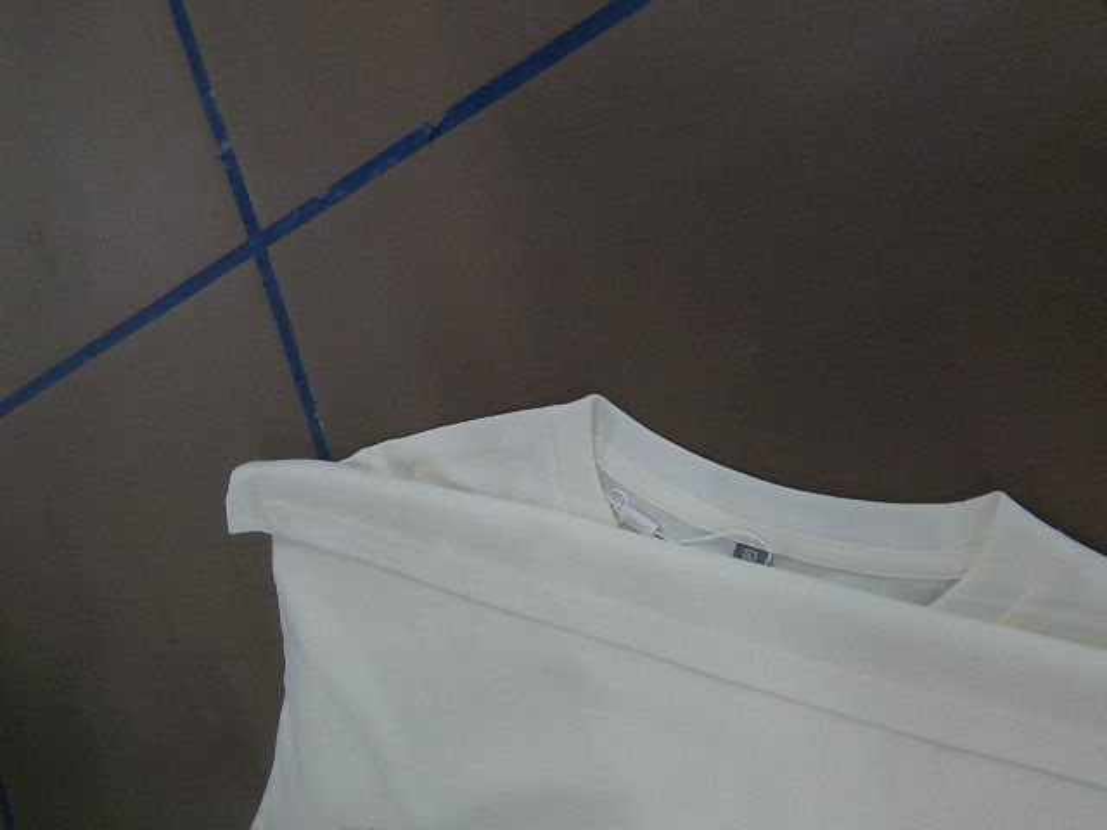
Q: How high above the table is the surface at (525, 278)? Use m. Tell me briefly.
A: Its height is 0.000 m.
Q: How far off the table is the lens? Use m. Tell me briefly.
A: The camera is at 0.333 m.
